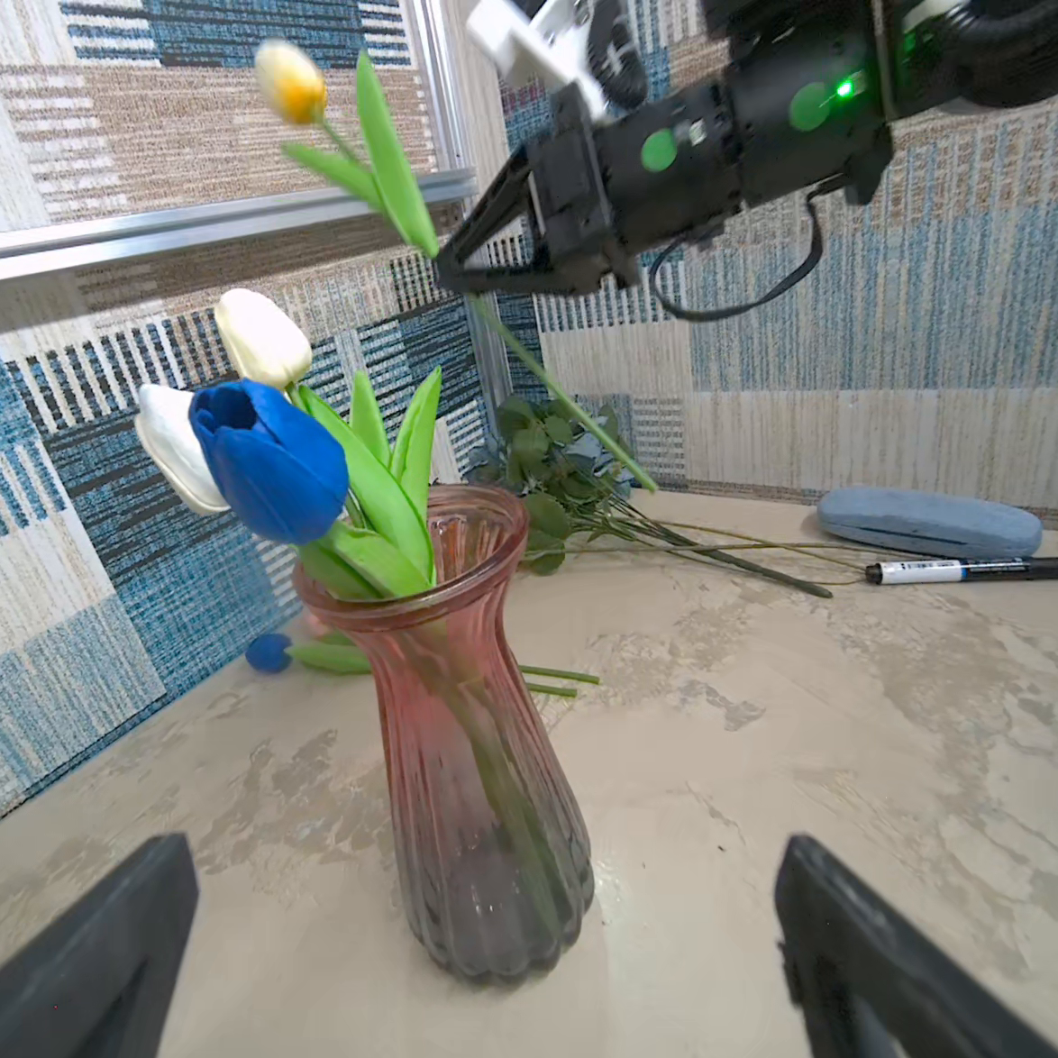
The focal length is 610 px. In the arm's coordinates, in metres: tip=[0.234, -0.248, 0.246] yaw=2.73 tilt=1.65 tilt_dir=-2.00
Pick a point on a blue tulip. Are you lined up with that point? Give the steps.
Blue tulip: at (274, 456)
Spot straight below the gripper: below the picture
Offset right in the picture ≈ -0.038 m
Offset up in the picture ≈ 0.075 m
Picture right, in the arm's axes = (cos(yaw), sin(yaw)) = (cos(2.73), sin(2.73)) = (-0.916, 0.400)
Picture up, in the arm's axes = (-sin(yaw), cos(yaw)) = (-0.400, -0.916)
Move = offset right · picture right + offset up · picture up = -0.038 · (-0.916, 0.400) + 0.075 · (-0.400, -0.916) = (0.005, -0.084) m
Target = tip + move = (0.234, -0.248) + (0.005, -0.084) = (0.239, -0.332) m
Distance to move = √(0.005² + (-0.084)²) = 0.084 m
Lined up (within 0.02 m)? 0.084 ≥ 0.02, so no
